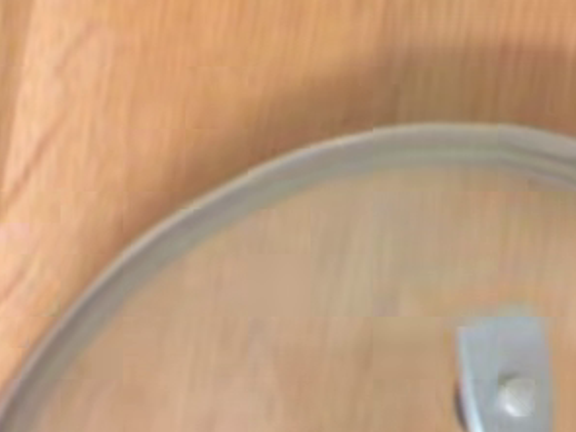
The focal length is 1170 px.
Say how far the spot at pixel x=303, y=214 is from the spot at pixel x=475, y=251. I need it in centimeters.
3.0

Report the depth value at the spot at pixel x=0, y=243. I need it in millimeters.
177

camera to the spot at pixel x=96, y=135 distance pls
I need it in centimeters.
17.9

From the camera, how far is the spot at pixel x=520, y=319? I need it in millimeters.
197

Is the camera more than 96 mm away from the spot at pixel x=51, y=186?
Yes

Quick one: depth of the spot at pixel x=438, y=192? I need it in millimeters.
192

